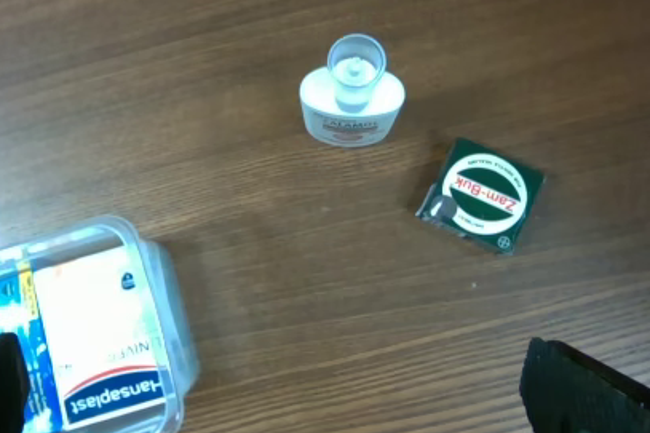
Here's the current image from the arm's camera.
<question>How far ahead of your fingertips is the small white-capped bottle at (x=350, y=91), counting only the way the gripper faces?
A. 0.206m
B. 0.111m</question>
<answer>A. 0.206m</answer>
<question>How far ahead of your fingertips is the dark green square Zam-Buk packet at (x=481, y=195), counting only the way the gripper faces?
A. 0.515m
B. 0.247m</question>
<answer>B. 0.247m</answer>
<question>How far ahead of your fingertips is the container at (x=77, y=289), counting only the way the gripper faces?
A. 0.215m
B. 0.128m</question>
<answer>A. 0.215m</answer>
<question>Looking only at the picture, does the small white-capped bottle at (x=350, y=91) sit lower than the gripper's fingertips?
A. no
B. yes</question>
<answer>A. no</answer>
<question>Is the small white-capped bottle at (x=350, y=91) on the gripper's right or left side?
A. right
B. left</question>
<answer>A. right</answer>
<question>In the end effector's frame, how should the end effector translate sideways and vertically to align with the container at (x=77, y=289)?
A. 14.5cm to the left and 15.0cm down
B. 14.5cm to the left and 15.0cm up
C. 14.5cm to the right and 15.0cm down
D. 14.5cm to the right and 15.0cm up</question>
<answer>A. 14.5cm to the left and 15.0cm down</answer>
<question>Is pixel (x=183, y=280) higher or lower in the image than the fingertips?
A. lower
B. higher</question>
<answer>B. higher</answer>
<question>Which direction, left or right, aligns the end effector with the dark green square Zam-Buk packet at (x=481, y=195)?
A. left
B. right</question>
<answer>B. right</answer>
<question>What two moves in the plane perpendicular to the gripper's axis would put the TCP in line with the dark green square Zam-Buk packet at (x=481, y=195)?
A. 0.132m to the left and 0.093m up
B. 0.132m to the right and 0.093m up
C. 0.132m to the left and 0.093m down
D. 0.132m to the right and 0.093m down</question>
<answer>D. 0.132m to the right and 0.093m down</answer>
